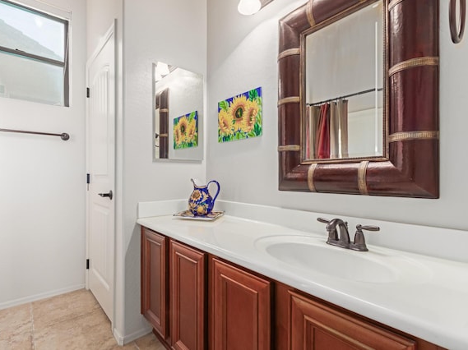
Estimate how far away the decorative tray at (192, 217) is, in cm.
159.8
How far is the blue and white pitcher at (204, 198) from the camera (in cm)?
161.9
